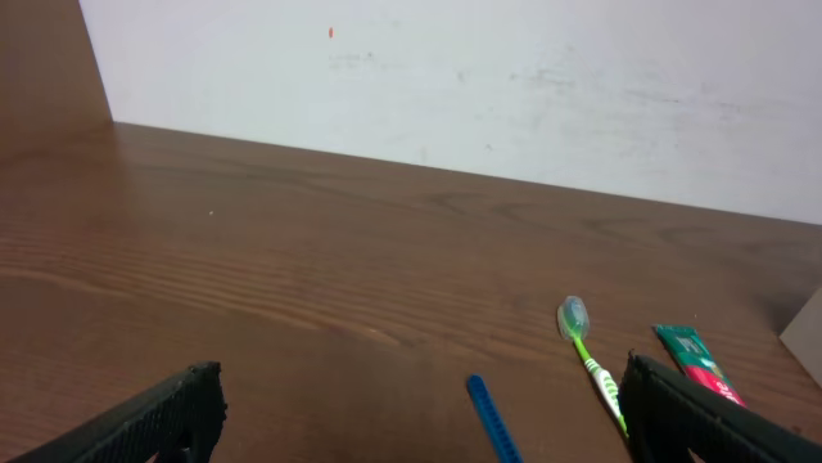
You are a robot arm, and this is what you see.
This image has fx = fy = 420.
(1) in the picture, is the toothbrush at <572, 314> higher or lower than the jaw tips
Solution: In the picture, the toothbrush at <572, 314> appears higher than the jaw tips.
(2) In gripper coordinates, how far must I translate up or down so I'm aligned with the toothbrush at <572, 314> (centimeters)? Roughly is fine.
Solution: The gripper should go 14 cm down.
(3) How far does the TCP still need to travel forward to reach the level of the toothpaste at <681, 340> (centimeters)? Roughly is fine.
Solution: The toothpaste at <681, 340> is 20 cm ahead.
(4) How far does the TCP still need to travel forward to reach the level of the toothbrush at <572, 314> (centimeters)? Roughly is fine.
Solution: The toothbrush at <572, 314> is 21 cm ahead.
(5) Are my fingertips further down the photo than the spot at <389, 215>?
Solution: Yep.
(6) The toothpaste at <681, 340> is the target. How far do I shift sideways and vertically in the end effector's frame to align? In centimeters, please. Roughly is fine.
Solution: Move 22 cm right and 16 cm down.
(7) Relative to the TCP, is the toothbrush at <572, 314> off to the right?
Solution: Yep
